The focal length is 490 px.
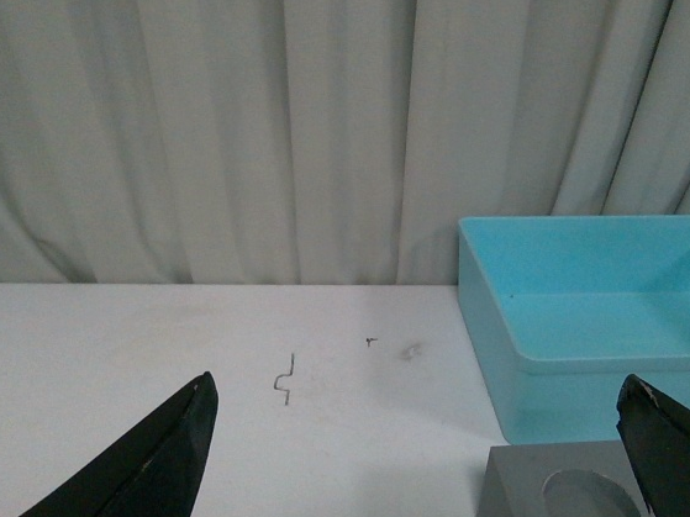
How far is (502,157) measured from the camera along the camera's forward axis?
50.7cm

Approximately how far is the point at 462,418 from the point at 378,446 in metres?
0.079

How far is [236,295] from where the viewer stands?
593 mm

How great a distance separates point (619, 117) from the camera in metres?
0.484

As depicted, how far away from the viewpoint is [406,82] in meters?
0.474

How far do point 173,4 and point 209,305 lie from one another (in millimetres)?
308

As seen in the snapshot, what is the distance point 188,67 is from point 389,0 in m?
0.189

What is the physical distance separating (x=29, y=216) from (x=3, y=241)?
0.159 ft

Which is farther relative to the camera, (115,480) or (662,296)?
(662,296)

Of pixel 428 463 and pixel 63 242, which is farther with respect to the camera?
pixel 63 242

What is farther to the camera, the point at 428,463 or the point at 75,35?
the point at 75,35

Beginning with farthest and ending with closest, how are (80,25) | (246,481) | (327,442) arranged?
(80,25) → (327,442) → (246,481)

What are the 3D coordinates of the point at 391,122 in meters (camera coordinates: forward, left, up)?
(0.491, -0.047, 0.134)

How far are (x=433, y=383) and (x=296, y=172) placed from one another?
0.827 feet

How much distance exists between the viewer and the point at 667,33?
442mm

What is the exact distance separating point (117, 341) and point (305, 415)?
0.230 metres

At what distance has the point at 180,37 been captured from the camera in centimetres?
44.4

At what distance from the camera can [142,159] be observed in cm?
52.6

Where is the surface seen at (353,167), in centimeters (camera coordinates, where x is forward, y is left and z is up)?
(51.5, -0.9, 9.4)

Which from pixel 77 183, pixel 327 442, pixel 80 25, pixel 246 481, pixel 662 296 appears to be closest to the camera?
pixel 246 481

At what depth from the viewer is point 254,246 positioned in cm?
57.7

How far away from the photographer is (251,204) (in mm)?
543

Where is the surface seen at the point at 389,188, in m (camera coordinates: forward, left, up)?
(0.531, -0.048, 0.075)
